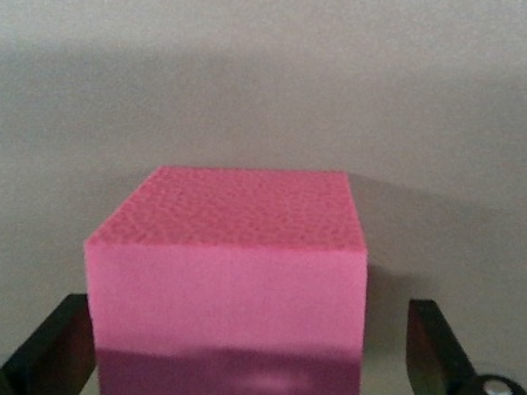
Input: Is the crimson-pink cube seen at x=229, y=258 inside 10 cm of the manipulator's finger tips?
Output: yep
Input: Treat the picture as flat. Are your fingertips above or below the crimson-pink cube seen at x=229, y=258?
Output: below
